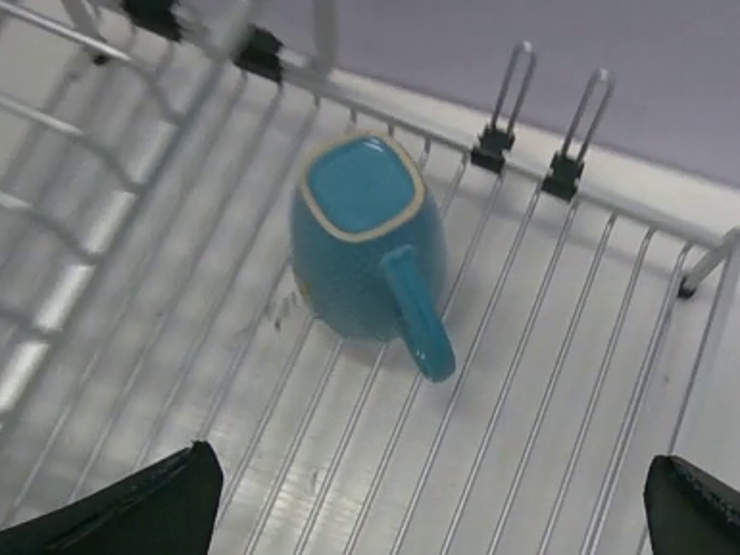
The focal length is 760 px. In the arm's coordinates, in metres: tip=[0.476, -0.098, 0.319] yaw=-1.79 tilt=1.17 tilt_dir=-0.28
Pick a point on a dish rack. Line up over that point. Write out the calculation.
Dish rack: pixel (25, 162)
Going straight down, the gripper lands at: (380, 551)
Error right in the image ≈ -0.231 m
Error up in the image ≈ 0.234 m
Image right, in the arm's axes = (cos(yaw), sin(yaw)) = (cos(-1.79), sin(-1.79)) = (-0.217, -0.976)
Image up, in the arm's axes = (-sin(yaw), cos(yaw)) = (0.976, -0.217)
Move = error right * image right + error up * image up = -0.231 * (-0.217, -0.976) + 0.234 * (0.976, -0.217) = (0.279, 0.175) m
New position = tip + move = (0.476, -0.098) + (0.279, 0.175) = (0.755, 0.077) m
Length of the move = sqrt(0.279^2 + 0.175^2) = 0.329 m
Lined up to begin with (within 0.02 m)? 0.329 >= 0.02, so no
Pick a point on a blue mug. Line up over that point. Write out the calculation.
Blue mug: pixel (368, 221)
Going straight down, the gripper lands at: (380, 551)
Error right in the image ≈ -0.015 m
Error up in the image ≈ 0.129 m
Image right, in the arm's axes = (cos(yaw), sin(yaw)) = (cos(-1.79), sin(-1.79)) = (-0.217, -0.976)
Image up, in the arm's axes = (-sin(yaw), cos(yaw)) = (0.976, -0.217)
Move = error right * image right + error up * image up = -0.015 * (-0.217, -0.976) + 0.129 * (0.976, -0.217) = (0.129, -0.013) m
New position = tip + move = (0.476, -0.098) + (0.129, -0.013) = (0.605, -0.111) m
Length of the move = sqrt(0.129^2 + (-0.013)^2) = 0.130 m
Lined up to begin with (within 0.02 m)? 0.130 >= 0.02, so no
